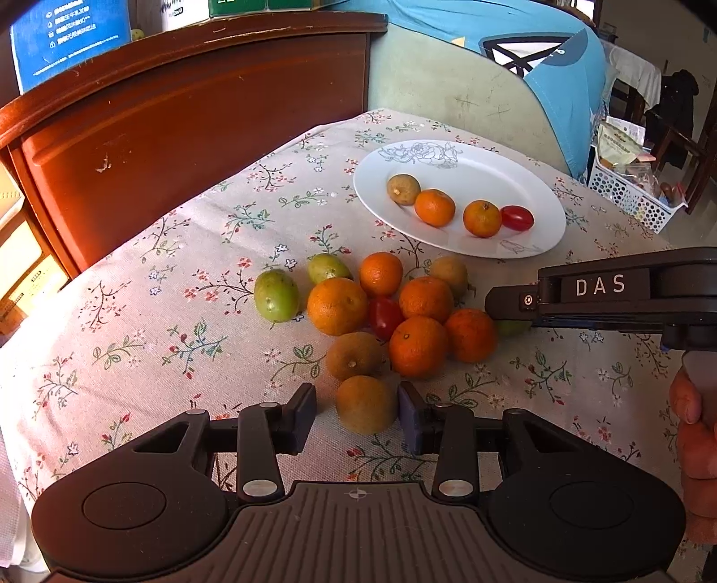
Along the viewing direction, how far away is point column 637, row 209? [cm] Format: JSON
Answer: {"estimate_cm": 87.2}
Of point column 588, row 94 and point column 490, row 305, which has the smaller depth? Format: JSON
Answer: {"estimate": "point column 490, row 305"}
Point column 273, row 353 and point column 222, row 498: which is further from the camera? Format: JSON
Answer: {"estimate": "point column 273, row 353"}
is point column 464, row 38 further away than 60 cm from cam
Format: JSON
Answer: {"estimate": false}
Distance of point column 637, row 209 relative to point column 273, row 353? [cm] Format: JSON
Answer: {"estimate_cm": 133.1}
Point column 252, row 165 is how far from the camera? [cm] Format: JSON
Answer: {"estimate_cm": 33.4}
